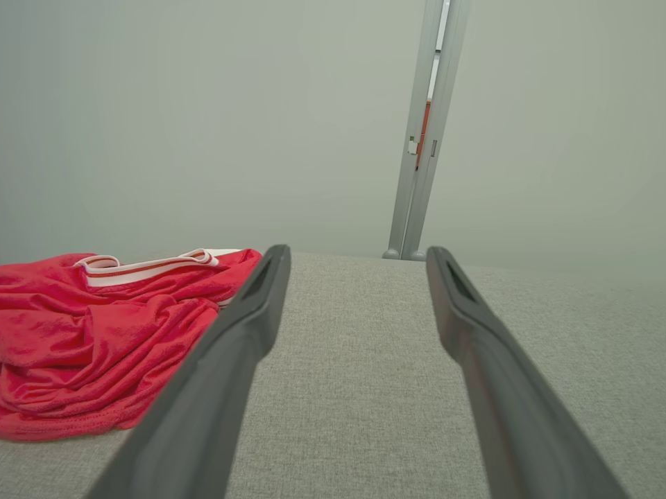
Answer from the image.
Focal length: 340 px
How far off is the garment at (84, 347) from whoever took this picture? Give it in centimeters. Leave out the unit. 25.0
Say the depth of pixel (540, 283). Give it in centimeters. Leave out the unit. 45.2
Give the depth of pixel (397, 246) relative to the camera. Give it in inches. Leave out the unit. 31.5
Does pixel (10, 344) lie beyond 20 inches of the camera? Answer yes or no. no
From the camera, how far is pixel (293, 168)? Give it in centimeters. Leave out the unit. 72.1
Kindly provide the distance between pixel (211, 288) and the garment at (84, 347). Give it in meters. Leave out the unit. 0.105
